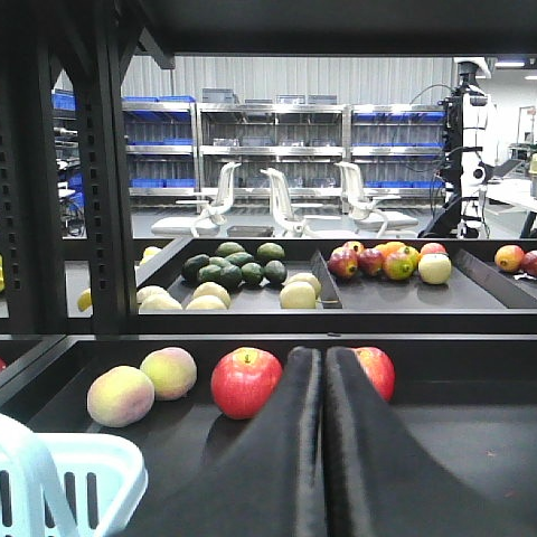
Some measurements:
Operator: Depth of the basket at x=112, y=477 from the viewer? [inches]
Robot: 16.1 in.
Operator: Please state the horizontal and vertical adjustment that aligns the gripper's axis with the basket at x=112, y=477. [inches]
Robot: Left: 5.9 in, then down: 9.0 in.
